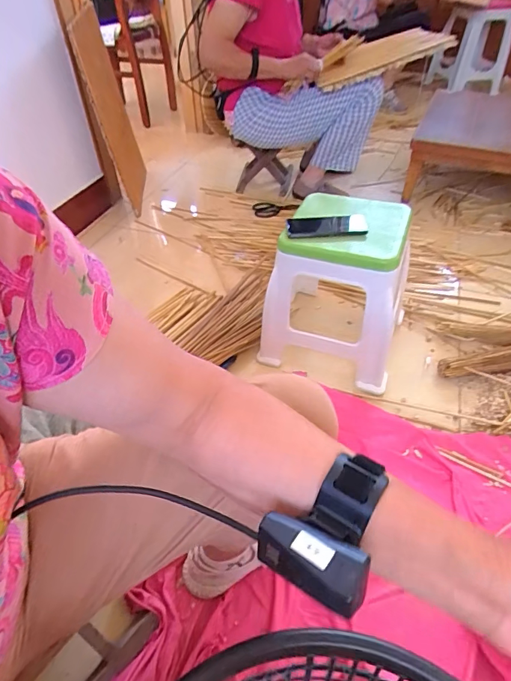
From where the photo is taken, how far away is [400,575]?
25.3 centimetres

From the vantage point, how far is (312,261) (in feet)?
2.68

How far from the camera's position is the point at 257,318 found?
1057 millimetres

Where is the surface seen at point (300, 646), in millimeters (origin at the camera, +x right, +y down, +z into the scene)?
(49, 332, 446)

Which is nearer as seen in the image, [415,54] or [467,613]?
[467,613]

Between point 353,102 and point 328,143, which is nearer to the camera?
point 353,102

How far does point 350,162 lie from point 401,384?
104.3 cm

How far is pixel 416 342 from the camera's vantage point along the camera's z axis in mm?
1087

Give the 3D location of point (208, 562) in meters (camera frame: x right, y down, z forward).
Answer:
(-0.070, 0.331, 0.614)

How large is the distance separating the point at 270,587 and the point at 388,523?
516 millimetres

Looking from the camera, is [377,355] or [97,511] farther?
[377,355]

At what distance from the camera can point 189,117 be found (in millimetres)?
2355

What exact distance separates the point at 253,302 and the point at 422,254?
25.99 inches

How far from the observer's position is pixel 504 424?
86.9 cm

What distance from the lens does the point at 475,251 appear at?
1.40m

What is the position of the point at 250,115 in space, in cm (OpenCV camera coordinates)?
(-1.8, -78.3, 143.3)

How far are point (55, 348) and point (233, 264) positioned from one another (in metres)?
1.16

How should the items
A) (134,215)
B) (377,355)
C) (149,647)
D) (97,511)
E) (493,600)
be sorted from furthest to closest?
(134,215) → (377,355) → (149,647) → (97,511) → (493,600)

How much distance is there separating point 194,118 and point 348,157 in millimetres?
1117

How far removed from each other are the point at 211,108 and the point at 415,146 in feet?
3.23

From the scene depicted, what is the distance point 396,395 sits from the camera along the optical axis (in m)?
0.95

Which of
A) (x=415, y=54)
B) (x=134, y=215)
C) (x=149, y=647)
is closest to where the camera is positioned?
(x=149, y=647)

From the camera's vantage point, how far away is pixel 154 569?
400 mm
